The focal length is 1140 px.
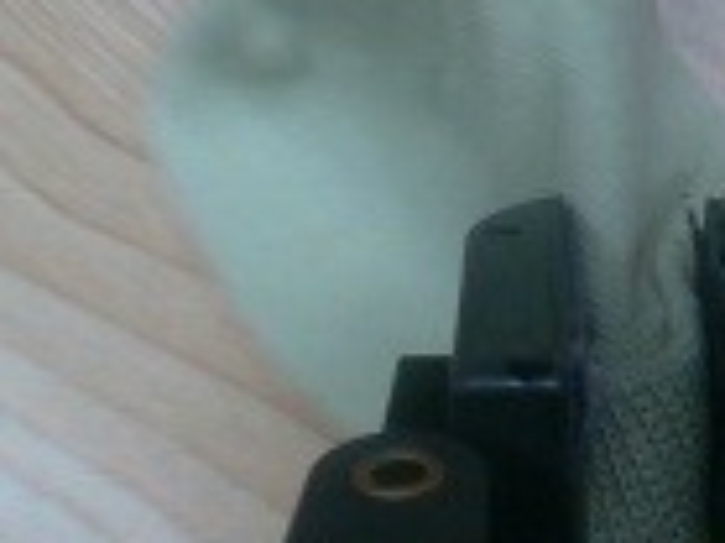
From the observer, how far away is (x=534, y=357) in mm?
75

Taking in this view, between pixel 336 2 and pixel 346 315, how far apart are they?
0.092 ft

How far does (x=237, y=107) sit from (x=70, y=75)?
4.7cm

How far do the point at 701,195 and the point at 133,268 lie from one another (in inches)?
2.64

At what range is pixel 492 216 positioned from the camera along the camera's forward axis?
96mm

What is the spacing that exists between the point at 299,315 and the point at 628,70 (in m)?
0.037

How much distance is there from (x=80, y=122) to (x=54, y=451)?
4.0 cm

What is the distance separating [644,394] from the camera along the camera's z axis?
8.8 cm

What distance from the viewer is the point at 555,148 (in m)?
0.096

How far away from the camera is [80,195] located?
0.140 meters

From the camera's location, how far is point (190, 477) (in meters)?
0.130

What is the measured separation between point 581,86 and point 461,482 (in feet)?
0.135

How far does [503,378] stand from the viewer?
7.4 cm

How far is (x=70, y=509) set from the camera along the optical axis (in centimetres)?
13.1

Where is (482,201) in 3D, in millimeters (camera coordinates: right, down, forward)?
(11, -6, 99)

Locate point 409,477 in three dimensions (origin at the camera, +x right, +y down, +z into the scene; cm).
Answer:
(0.3, 1.3, 7.2)

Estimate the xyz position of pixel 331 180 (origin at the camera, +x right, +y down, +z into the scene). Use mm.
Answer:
(-2, -8, 103)

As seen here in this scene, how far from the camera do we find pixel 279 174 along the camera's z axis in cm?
10.4
